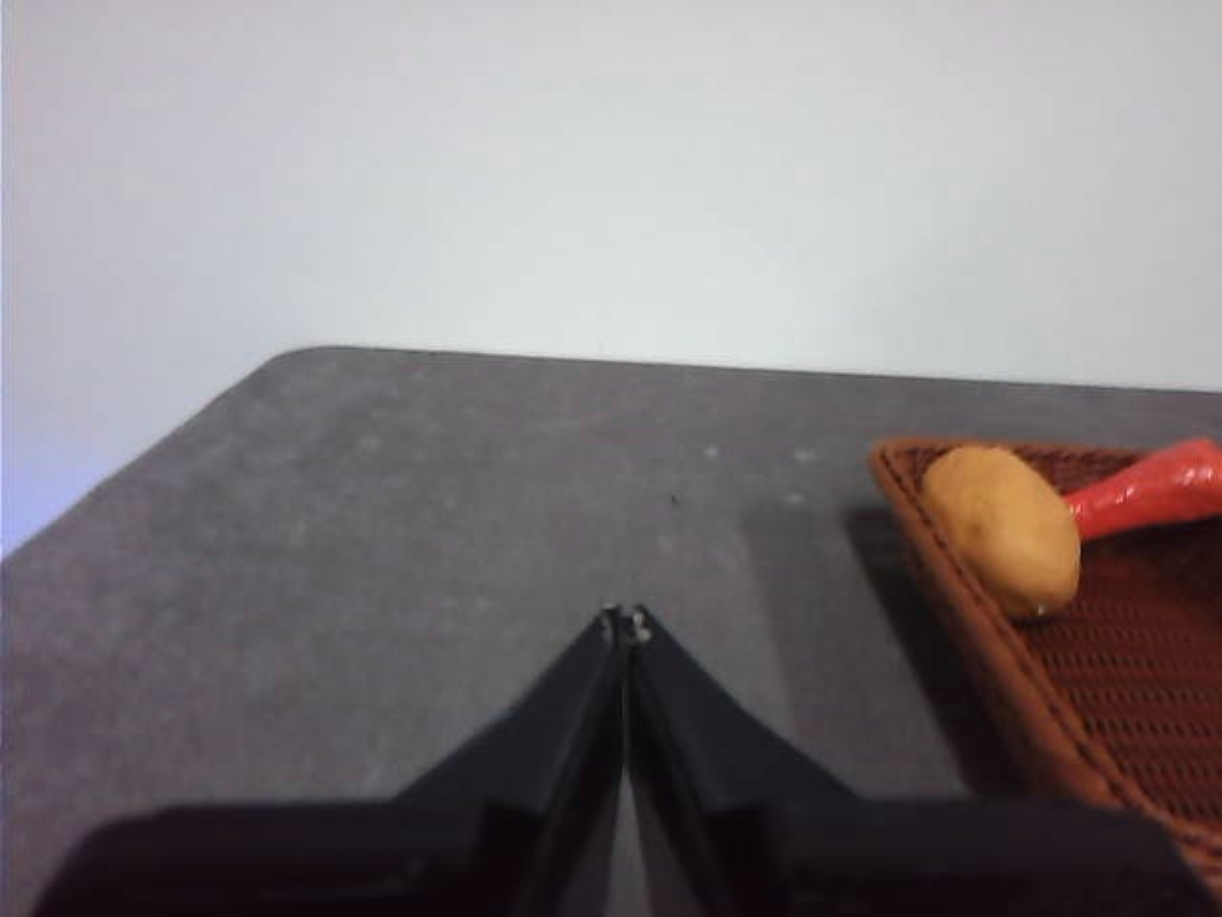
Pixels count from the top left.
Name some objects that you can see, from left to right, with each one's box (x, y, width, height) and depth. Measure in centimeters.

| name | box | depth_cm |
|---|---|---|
| brown tray | [871, 437, 351, 465] | 36.0 |
| yellow potato | [922, 445, 159, 174] | 38.9 |
| red chili pepper | [1065, 437, 157, 104] | 43.2 |

